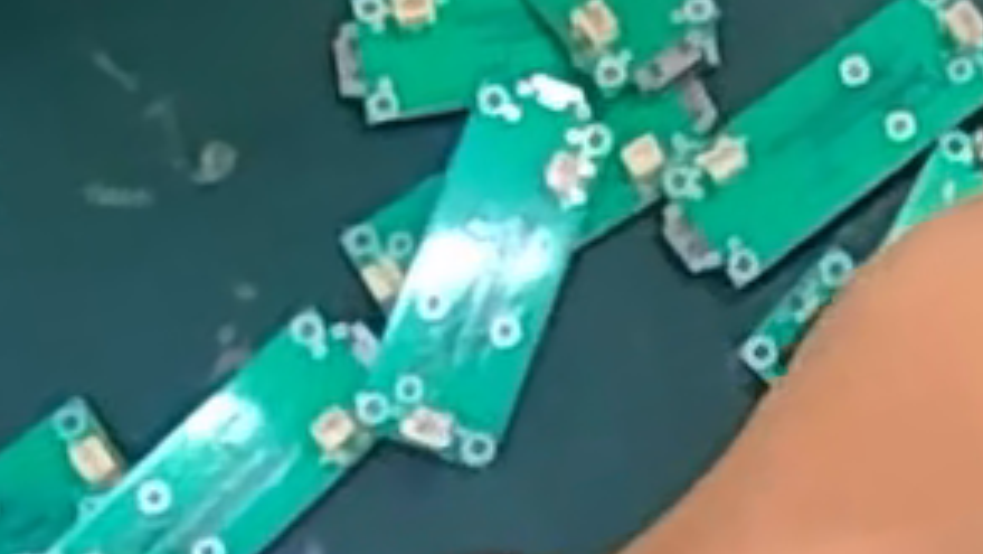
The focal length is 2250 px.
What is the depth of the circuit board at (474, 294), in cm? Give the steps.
Edges: (559, 78), (417, 450)
Physical size ≈ 5.3 cm
Size in the image = √((559 - 417)² + (450 - 78)²) = 398 px
Distance from the camera = focal length × physical size / size in the image = 2250 × 5.3 / 398 = 30.0 cm
